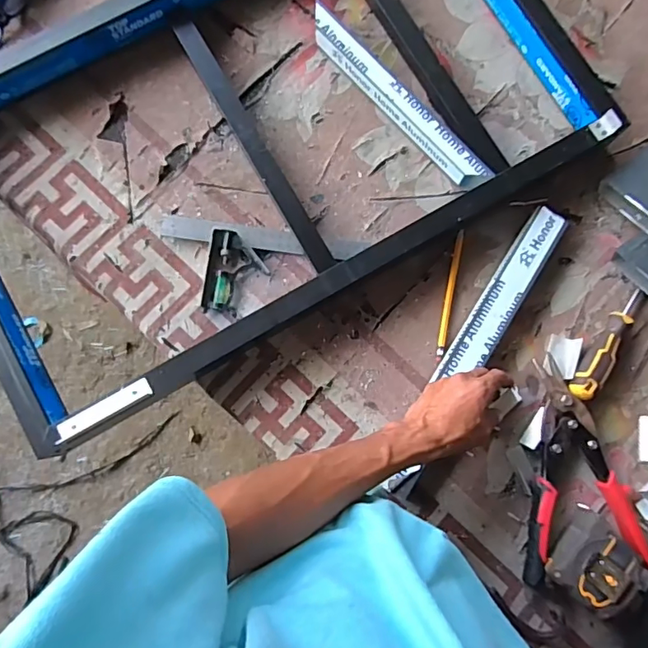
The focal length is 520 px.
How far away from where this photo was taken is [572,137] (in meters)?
0.570

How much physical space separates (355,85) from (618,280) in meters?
0.393

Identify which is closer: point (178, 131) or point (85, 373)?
point (178, 131)

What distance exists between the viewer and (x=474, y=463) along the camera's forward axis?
0.572 meters

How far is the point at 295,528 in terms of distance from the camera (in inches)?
15.32

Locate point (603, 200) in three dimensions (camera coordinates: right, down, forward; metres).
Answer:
(0.333, -0.147, 0.610)

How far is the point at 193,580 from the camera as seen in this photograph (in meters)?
0.256

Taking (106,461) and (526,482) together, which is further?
(106,461)

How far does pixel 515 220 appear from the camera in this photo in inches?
24.28

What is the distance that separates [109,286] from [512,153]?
505 mm

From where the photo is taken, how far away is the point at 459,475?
22.41 inches

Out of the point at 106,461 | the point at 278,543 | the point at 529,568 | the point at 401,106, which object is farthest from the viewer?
the point at 106,461

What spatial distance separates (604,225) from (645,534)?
1.145 ft

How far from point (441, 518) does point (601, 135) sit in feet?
1.502

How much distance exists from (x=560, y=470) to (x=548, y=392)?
0.273 feet

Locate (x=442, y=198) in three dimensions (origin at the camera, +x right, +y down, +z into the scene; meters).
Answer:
(0.142, -0.151, 0.616)

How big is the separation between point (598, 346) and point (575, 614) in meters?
0.288

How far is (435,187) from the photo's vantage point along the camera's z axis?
620 millimetres

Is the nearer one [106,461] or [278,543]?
[278,543]

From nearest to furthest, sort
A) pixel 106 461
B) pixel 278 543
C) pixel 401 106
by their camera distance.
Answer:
1. pixel 278 543
2. pixel 401 106
3. pixel 106 461

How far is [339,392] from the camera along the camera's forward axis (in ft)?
1.921

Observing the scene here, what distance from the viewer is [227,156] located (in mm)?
623

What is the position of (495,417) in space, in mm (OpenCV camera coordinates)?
(178, 97, 538)
